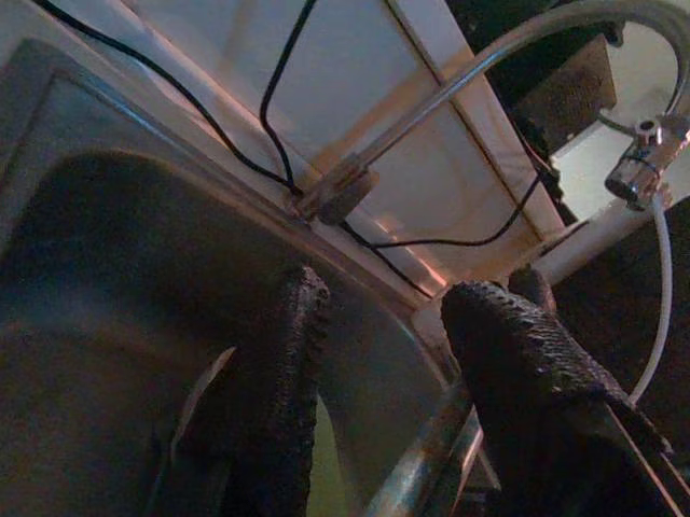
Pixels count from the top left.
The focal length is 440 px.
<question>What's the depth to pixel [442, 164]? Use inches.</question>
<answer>20.7 inches</answer>
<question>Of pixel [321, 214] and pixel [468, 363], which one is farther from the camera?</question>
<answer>pixel [321, 214]</answer>
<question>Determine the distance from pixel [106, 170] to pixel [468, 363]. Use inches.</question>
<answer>10.6 inches</answer>
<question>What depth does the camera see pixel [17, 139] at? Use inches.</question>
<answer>8.0 inches</answer>
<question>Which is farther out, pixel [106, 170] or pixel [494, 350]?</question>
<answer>pixel [106, 170]</answer>
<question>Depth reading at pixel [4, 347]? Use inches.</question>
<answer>11.8 inches</answer>
